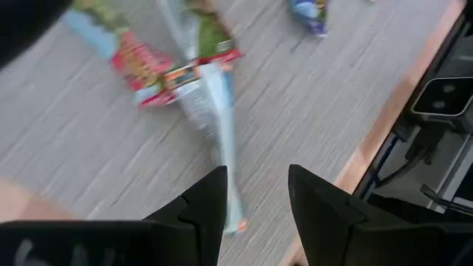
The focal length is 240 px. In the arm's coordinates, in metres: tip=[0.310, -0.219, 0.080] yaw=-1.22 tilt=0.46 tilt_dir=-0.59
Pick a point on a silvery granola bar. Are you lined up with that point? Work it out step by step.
Silvery granola bar: pixel (195, 103)
Where the gripper would land: (207, 148)
Offset right in the picture: about -0.012 m
Offset up in the picture: about 0.036 m
Picture right, in the arm's axes = (cos(yaw), sin(yaw)) = (cos(-1.22), sin(-1.22)) = (0.344, -0.939)
Picture up, in the arm's axes = (-sin(yaw), cos(yaw)) = (0.939, 0.344)
Move = offset right * picture right + offset up * picture up = -0.012 * (0.344, -0.939) + 0.036 * (0.939, 0.344) = (0.030, 0.024) m
Target = tip + move = (0.310, -0.219) + (0.030, 0.024) = (0.340, -0.195) m
Length of the move = sqrt(0.030^2 + 0.024^2) = 0.038 m
Lined up (within 0.02 m)? 0.038 >= 0.02, so no
